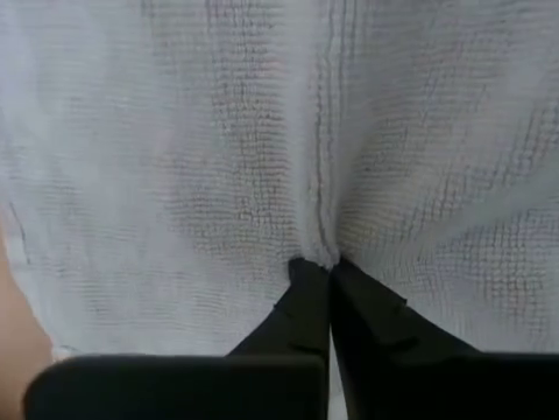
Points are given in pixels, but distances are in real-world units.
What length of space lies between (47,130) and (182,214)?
3.8 cm

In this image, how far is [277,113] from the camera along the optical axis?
8.5 cm

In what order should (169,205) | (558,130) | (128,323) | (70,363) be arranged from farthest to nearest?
(128,323) > (169,205) > (558,130) > (70,363)

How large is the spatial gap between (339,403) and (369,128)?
89 millimetres

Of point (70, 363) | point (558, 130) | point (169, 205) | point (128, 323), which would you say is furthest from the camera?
point (128, 323)

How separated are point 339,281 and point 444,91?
48 millimetres

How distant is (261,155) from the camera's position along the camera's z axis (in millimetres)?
91

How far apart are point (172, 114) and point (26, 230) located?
0.057 meters

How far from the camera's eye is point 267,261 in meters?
0.104

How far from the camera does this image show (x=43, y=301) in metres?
0.120

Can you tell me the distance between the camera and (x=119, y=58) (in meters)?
0.085

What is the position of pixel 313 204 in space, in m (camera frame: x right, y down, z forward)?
(0.009, -0.001, 0.094)

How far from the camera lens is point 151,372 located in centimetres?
3.5

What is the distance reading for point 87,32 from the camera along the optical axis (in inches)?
3.28

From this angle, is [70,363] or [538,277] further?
[538,277]

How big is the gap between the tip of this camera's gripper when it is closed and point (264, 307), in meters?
0.019

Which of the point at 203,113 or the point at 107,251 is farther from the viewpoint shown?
the point at 107,251

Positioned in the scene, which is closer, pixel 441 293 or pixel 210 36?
pixel 210 36

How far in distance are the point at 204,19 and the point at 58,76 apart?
0.038 m

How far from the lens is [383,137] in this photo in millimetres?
86

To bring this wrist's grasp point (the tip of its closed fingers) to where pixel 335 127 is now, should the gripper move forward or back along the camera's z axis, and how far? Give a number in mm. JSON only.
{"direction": "back", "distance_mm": 25}

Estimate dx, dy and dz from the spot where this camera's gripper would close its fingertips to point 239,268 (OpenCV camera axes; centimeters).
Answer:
(-2.4, -0.4, -0.2)

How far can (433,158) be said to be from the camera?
8.6 cm

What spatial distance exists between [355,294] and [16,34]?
0.309 feet

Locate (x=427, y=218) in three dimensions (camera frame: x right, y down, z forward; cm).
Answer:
(3.7, 0.2, 9.2)

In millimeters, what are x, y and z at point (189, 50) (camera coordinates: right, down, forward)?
(-20, -35, 83)

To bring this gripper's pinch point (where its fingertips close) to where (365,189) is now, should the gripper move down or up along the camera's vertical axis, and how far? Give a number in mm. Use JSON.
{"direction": "up", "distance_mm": 25}
